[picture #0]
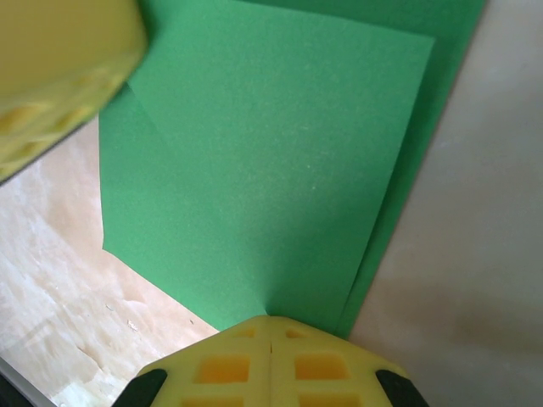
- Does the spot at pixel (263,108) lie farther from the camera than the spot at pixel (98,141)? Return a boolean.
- false
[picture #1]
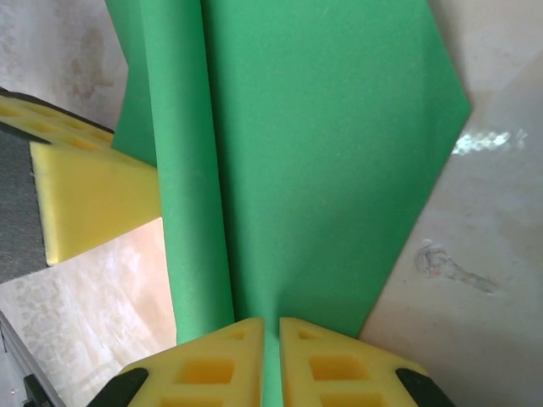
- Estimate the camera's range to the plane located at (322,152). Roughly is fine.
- 3 inches
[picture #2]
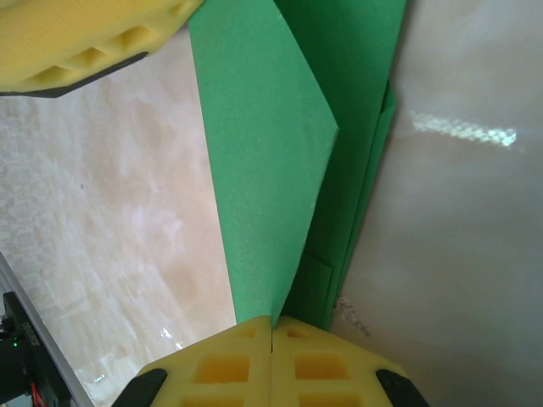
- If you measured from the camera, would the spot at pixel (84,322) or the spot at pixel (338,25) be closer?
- the spot at pixel (338,25)
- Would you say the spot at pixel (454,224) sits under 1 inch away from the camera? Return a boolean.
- false
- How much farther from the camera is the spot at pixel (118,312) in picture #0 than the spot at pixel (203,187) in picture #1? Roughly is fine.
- 2 inches
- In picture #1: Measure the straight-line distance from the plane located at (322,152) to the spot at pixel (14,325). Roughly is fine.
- 21 inches
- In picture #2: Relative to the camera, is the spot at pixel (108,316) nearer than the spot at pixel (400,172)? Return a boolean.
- false
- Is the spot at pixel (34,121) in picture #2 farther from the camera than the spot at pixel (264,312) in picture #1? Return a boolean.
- true
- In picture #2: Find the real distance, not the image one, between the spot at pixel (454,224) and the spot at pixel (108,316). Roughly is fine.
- 8 inches
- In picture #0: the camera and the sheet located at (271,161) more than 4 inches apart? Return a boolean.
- false
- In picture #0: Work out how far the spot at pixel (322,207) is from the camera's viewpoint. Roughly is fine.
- 3 inches
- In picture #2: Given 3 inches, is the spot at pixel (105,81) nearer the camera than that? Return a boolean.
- false
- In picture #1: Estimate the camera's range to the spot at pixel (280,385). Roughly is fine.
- 4 inches
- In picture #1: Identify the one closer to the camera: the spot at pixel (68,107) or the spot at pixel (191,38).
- the spot at pixel (191,38)
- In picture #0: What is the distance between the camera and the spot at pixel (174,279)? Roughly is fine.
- 4 inches
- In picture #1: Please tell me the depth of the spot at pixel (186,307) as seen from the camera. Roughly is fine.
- 4 inches
